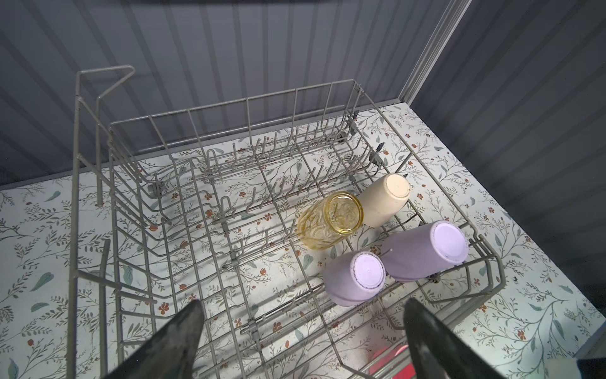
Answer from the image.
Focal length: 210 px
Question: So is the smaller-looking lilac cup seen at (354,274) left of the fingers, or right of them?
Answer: right

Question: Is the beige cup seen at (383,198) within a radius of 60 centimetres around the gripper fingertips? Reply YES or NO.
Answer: YES

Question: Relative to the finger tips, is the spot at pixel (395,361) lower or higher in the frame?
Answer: lower

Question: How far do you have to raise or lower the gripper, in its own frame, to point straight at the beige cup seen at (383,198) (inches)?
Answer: 3.7 inches down

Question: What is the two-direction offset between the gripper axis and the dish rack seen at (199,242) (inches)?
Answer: 8.2 inches left, then 7.7 inches down

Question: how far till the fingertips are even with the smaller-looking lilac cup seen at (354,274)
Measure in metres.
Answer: ~0.150 metres

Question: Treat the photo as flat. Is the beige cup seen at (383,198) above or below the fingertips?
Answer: above

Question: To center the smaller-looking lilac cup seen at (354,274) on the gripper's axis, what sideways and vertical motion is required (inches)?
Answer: 2.9 inches right, then 5.5 inches down

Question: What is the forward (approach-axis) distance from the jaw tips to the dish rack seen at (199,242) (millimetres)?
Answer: ~282 millimetres

